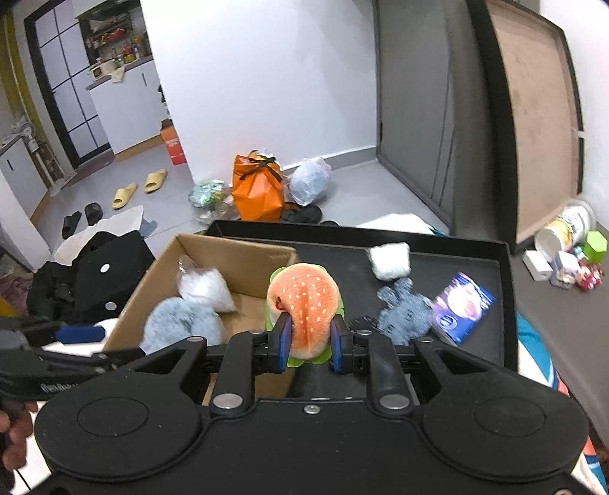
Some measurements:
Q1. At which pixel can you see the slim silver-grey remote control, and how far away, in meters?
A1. Not found.

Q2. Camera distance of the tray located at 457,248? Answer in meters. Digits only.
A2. 0.317

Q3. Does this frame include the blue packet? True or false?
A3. True.

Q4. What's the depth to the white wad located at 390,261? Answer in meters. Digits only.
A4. 0.311

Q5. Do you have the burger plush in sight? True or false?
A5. True.

